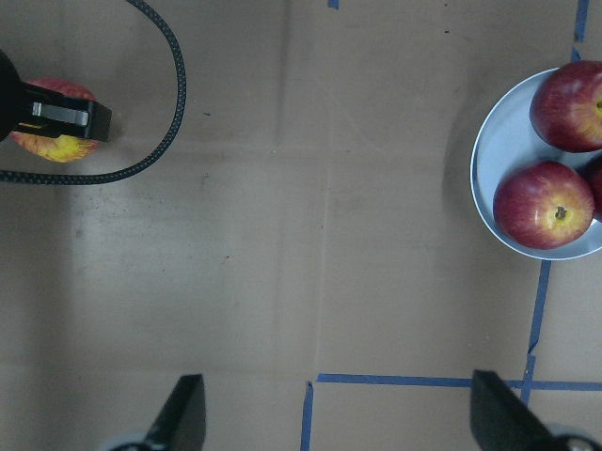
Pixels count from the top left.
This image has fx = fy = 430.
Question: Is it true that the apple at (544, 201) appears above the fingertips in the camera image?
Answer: yes

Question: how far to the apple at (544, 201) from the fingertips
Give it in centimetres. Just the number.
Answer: 29.1

